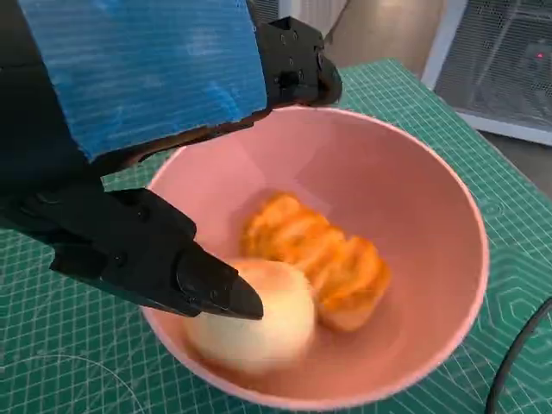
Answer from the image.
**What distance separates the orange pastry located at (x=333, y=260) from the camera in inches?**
8.4 inches

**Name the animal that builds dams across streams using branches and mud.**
The beaver

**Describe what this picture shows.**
A black gripper with blue tape on it reaches over a pink bowl holding a pale round bun-like item and an orange-brown pastry-like item, on a green gridded mat.

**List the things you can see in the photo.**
A black gripper with blue tape, a pink bowl, a pale round bun-like item, an orange-brown pastry-like item, a green gridded mat and a black cable.

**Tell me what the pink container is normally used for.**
Holding food or other items

